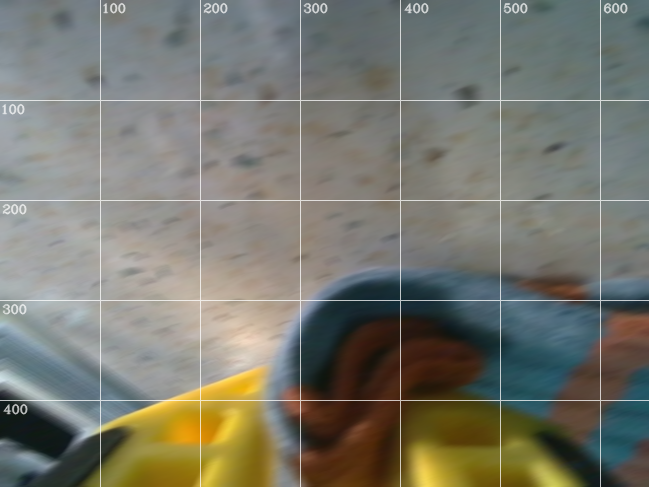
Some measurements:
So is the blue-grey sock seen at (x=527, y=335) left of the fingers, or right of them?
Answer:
right
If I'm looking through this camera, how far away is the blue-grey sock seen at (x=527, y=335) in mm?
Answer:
71
